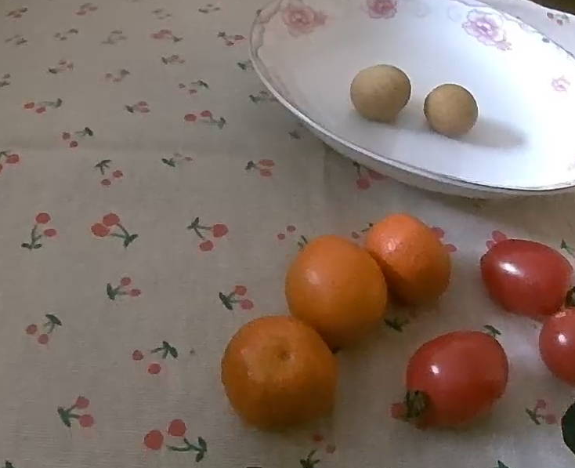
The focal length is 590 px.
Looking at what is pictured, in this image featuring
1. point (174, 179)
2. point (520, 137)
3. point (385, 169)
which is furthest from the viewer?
point (520, 137)

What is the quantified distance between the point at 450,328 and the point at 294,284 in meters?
0.063

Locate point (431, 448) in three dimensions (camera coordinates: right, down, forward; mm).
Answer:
(46, 68, 175)

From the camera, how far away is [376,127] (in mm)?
268

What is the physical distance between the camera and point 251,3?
1.170 ft

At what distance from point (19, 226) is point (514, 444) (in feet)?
0.658

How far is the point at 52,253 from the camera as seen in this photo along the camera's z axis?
208mm

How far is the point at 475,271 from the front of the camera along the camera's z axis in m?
0.225

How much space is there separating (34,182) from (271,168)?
0.329 ft

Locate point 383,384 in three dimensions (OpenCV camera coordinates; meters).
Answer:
(0.032, 0.049, 0.188)

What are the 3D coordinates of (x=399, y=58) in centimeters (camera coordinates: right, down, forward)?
(6.0, -9.9, 31.3)

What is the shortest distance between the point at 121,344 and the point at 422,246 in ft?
0.345

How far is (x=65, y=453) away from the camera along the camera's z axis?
0.525 feet

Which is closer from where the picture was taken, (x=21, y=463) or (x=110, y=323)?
(x=21, y=463)

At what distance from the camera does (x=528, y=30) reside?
312 millimetres

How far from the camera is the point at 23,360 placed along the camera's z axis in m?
0.178

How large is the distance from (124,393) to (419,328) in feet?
0.343

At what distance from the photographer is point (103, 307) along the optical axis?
0.196m

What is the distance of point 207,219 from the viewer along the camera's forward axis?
0.748 feet

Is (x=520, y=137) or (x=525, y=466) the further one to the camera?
(x=520, y=137)

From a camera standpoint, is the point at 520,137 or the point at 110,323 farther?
the point at 520,137

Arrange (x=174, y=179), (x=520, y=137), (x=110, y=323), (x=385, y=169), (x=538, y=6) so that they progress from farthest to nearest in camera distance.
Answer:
(x=538, y=6), (x=520, y=137), (x=174, y=179), (x=385, y=169), (x=110, y=323)

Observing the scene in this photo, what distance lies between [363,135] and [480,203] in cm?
6.0
